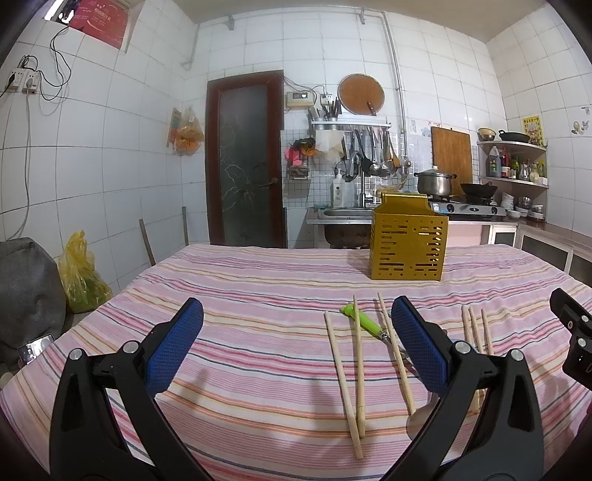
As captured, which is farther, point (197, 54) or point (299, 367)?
point (197, 54)

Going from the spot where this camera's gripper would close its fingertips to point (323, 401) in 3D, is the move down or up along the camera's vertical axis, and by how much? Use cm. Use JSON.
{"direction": "down", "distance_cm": 11.3}

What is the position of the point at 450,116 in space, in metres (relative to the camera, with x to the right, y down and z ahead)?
(1.354, -1.041, 1.458)

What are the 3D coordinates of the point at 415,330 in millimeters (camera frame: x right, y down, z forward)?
(48, 38, 77)

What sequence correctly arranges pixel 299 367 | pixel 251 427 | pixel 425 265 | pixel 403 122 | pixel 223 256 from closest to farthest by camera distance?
pixel 251 427 < pixel 299 367 < pixel 425 265 < pixel 223 256 < pixel 403 122

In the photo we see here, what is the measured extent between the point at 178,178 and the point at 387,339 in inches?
75.88

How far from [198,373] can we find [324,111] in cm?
173.5

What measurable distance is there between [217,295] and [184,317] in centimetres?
29.8

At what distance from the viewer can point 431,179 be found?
124.1 cm

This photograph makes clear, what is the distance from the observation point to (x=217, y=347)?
23.7 centimetres

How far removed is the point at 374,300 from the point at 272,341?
178 mm

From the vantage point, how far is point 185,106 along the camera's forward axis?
5.256ft

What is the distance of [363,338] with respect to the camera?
254 millimetres

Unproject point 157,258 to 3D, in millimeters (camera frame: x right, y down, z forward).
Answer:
(-998, 163, 1427)

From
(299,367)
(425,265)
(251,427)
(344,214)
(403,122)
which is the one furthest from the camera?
(403,122)

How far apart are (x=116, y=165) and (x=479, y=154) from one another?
2.804 meters

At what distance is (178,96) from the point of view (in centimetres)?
150.6

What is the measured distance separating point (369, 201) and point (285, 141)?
765 millimetres

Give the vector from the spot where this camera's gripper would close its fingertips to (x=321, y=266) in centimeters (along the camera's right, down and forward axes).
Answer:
(5.6, 3.2, 36.3)

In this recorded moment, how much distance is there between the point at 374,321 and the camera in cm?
28.7

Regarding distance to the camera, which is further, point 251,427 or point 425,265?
point 425,265

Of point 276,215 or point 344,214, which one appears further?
point 276,215

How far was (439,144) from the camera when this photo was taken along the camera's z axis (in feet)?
4.950

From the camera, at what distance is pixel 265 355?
230 mm

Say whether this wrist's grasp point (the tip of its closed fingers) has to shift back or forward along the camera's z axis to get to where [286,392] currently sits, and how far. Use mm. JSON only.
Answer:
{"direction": "forward", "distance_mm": 46}

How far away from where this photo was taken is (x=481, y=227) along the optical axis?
1.146 metres

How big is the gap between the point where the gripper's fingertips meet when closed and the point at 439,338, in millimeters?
83
